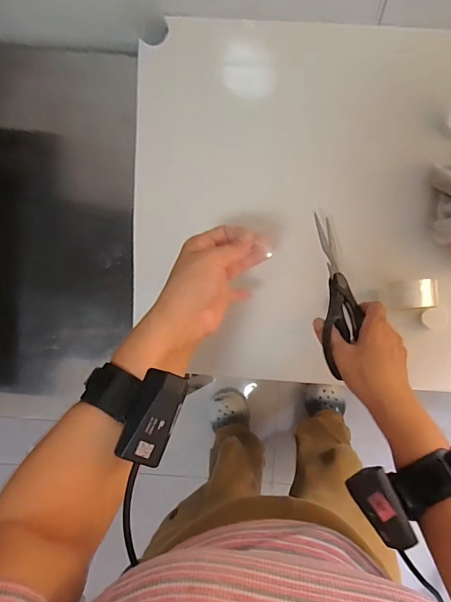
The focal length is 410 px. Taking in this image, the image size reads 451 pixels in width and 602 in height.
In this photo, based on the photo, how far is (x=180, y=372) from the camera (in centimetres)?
36.5

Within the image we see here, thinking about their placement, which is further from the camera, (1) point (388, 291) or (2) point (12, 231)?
(2) point (12, 231)

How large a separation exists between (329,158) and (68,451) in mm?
496

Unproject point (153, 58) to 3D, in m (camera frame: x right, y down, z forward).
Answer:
(-0.078, -0.268, 0.559)

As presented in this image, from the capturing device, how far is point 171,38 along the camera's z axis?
560mm

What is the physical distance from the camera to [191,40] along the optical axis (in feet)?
1.853

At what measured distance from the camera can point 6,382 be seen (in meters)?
0.610

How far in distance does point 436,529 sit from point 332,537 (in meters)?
0.089

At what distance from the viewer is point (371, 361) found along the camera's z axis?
357 millimetres

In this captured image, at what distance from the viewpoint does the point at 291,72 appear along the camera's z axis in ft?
1.943

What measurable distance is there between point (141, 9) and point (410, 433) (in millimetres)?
603

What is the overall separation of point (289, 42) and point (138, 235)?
0.992 ft

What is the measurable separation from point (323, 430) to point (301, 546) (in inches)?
28.96

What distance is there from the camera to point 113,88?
2.150 feet

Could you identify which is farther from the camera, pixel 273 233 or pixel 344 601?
pixel 273 233

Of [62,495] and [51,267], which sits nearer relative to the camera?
[62,495]

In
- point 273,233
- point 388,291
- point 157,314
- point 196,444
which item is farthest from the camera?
point 196,444

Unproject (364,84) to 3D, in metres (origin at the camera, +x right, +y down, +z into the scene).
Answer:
(0.184, -0.267, 0.581)

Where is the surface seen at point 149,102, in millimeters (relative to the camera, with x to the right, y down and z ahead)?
(-84, -223, 559)

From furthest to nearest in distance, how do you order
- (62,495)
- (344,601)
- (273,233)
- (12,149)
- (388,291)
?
(12,149) > (273,233) > (388,291) > (62,495) > (344,601)

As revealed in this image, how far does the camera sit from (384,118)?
578 mm

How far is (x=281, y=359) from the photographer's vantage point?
535mm

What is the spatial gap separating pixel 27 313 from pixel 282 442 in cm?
87.0
